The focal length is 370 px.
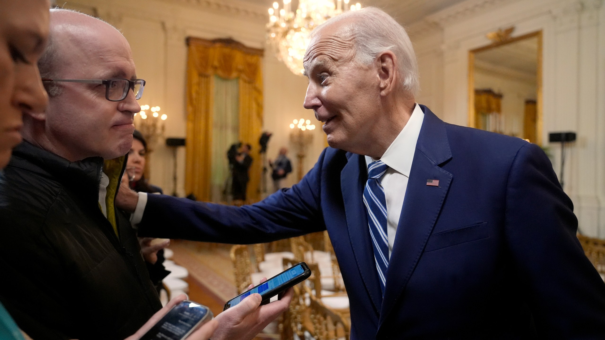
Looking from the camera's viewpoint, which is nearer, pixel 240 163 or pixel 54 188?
pixel 54 188

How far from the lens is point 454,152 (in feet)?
4.01

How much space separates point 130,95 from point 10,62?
645mm

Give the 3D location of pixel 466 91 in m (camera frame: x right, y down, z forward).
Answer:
(3.94, -1.89, 8.91)

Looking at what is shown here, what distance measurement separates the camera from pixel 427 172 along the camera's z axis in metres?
1.20

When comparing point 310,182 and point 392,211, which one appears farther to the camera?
point 310,182

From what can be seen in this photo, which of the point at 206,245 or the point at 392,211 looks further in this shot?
the point at 206,245

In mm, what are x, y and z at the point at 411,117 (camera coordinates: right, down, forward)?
(404, -196, 1369)

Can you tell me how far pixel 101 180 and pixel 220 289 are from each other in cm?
439

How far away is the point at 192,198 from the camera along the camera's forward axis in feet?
26.6

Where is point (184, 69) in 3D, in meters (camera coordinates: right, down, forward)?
(-3.07, -2.60, 9.59)

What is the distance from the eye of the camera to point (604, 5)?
21.6ft

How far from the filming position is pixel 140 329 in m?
0.81

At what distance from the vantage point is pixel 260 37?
10469mm

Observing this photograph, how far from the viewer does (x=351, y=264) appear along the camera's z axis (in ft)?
4.25

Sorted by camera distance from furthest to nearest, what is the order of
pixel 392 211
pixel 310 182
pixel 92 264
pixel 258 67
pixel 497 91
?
pixel 258 67
pixel 497 91
pixel 310 182
pixel 392 211
pixel 92 264

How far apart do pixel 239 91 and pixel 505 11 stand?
6683mm

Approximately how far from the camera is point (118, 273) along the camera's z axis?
953 millimetres

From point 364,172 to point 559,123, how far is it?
7.55 meters

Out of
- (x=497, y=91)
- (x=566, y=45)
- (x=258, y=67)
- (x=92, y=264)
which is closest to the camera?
(x=92, y=264)

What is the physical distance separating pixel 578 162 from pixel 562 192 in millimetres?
7371

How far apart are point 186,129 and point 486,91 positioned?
740cm

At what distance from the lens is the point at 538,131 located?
7.49 m
